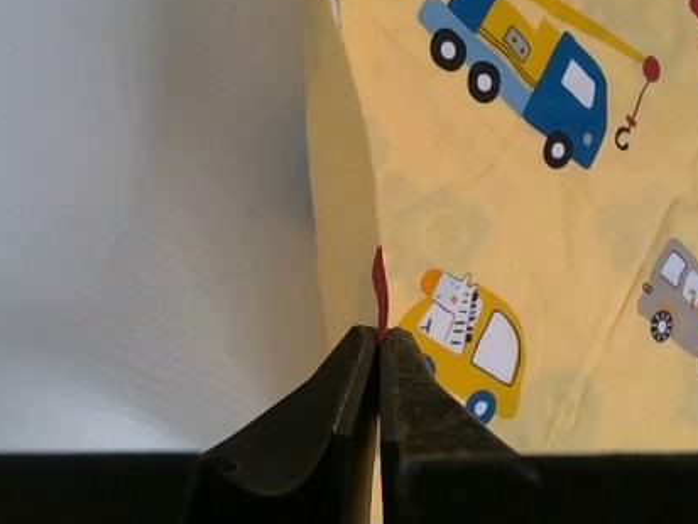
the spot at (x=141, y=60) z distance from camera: 0.24 metres.
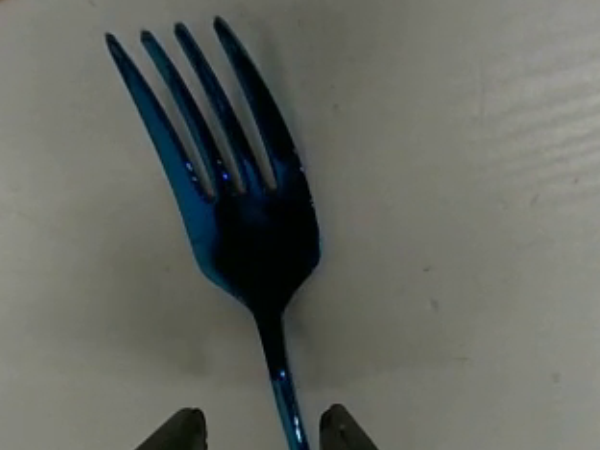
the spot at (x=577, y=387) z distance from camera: 0.15 metres.
